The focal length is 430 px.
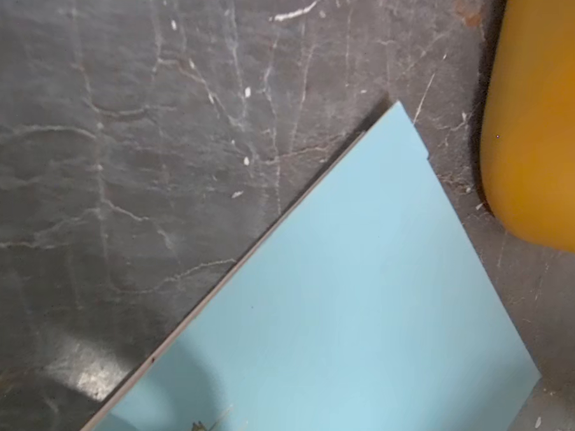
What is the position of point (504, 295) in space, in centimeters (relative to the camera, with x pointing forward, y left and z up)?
(20.7, -9.0, -3.3)

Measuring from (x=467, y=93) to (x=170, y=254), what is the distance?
119 millimetres

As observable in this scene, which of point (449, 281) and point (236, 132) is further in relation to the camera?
point (449, 281)

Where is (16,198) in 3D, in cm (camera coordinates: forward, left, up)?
(6.9, 4.9, 0.3)

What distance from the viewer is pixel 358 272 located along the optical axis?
13.4cm

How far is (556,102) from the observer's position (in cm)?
14.4

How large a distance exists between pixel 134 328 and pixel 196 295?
0.054ft

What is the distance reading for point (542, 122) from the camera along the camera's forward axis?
0.147m

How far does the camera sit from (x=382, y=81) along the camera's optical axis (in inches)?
5.21

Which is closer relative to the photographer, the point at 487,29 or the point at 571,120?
the point at 571,120

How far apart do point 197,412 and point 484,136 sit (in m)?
0.127

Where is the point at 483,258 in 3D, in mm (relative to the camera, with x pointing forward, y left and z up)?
(189, -74, -17)

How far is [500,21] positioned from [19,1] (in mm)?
157

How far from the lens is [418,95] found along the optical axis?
0.475 feet

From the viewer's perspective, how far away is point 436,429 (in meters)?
0.179

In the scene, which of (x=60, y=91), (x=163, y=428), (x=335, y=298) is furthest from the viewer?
(x=335, y=298)

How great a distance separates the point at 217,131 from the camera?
0.096 meters

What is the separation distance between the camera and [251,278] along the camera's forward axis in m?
0.108

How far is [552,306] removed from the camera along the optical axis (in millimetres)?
248

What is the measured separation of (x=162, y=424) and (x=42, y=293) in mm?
42

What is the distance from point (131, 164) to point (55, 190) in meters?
0.016

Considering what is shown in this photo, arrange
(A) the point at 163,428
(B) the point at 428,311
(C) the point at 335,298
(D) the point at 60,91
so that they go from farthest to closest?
(B) the point at 428,311
(C) the point at 335,298
(A) the point at 163,428
(D) the point at 60,91

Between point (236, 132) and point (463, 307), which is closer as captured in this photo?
point (236, 132)
